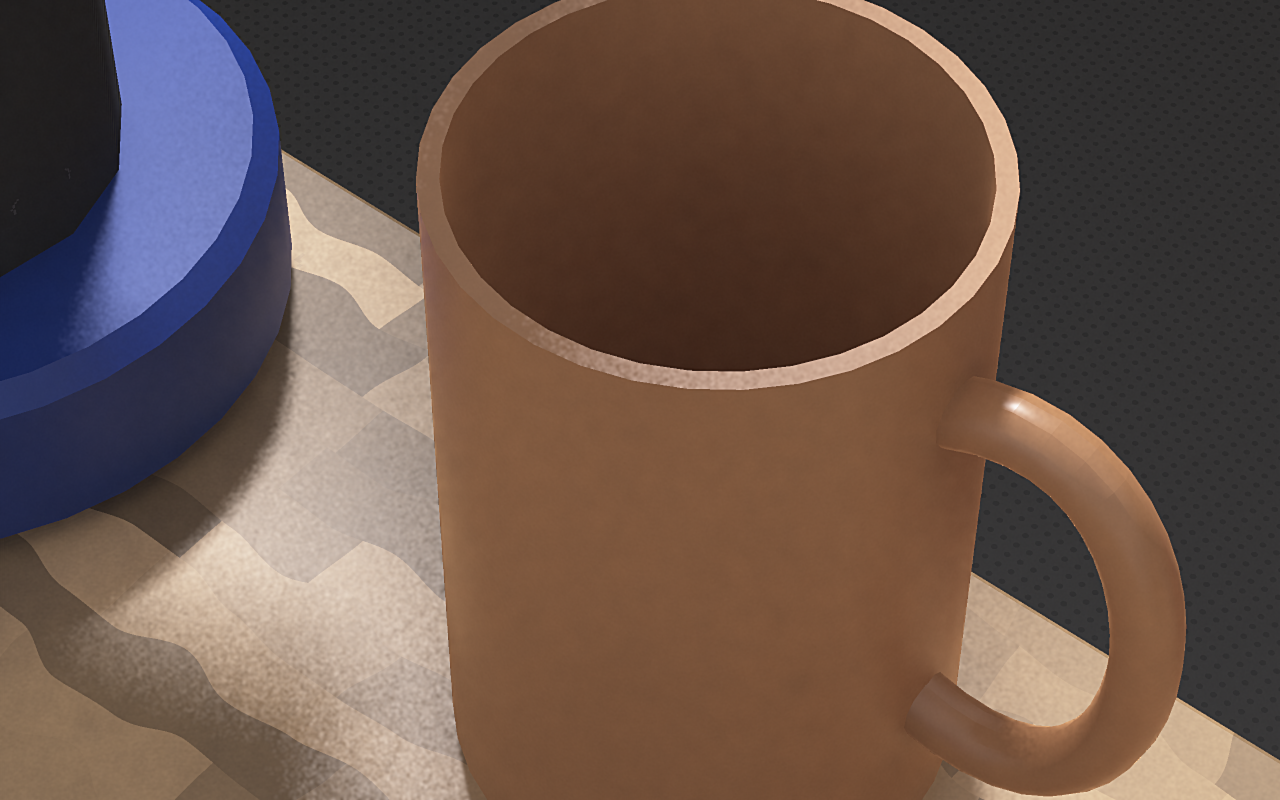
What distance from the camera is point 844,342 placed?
0.472m

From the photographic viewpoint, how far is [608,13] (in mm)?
428

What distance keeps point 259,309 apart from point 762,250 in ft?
0.325

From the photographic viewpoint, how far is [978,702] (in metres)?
0.449

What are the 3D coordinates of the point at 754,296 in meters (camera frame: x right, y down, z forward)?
(0.017, -0.016, 0.473)

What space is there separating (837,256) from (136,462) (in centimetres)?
12.4

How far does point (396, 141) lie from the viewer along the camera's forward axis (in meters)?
1.909

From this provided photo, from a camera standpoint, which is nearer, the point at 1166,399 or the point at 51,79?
the point at 51,79

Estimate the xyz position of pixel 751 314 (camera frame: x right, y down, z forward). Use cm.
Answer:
(1.7, -1.3, 47.6)

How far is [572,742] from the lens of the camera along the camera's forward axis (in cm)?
44.1

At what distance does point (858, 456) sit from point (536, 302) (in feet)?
0.268

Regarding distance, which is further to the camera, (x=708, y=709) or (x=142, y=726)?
(x=142, y=726)

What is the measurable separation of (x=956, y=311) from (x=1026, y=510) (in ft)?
4.391

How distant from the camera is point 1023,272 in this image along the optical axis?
1.835m

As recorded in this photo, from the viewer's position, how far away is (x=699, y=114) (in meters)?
0.446

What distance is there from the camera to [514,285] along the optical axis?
45.3 centimetres

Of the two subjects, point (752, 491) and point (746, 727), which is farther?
point (746, 727)

